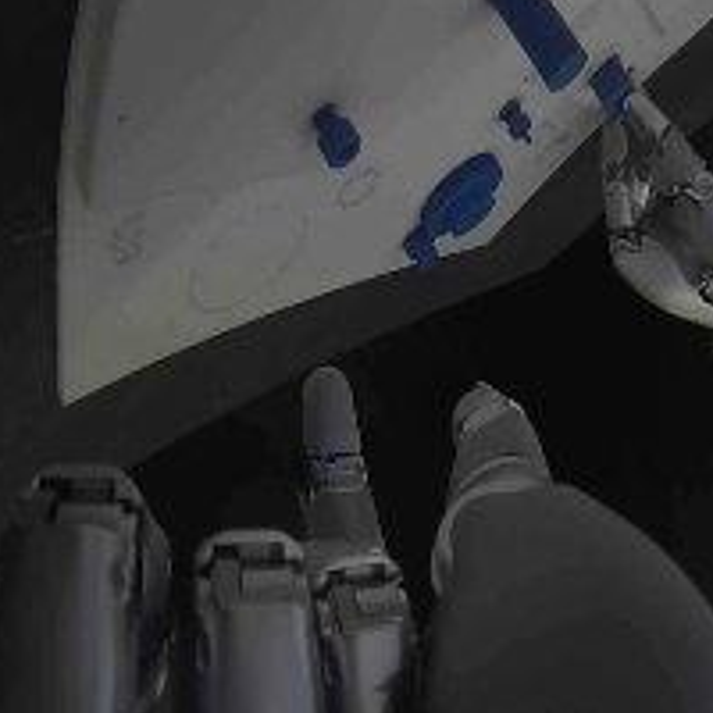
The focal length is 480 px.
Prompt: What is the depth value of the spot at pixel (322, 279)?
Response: 295 millimetres.

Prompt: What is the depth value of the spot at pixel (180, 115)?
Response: 121 millimetres.

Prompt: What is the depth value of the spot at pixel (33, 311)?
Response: 159 millimetres.

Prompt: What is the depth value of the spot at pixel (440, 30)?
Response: 156 millimetres.

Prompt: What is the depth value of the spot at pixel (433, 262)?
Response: 336 millimetres.

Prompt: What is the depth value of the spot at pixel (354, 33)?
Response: 136 millimetres.

